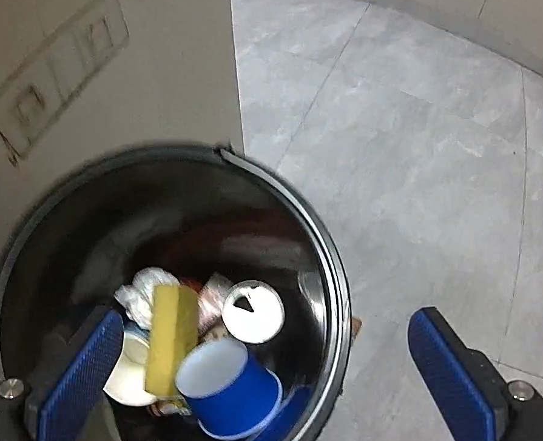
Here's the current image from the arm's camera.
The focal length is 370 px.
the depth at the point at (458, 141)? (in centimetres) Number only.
110.2
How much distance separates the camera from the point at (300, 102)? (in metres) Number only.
1.170
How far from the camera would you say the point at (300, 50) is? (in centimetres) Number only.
129.4
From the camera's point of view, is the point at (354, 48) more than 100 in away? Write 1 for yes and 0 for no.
0
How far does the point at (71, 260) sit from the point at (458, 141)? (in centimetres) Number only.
116.9
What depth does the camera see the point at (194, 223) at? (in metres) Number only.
0.336
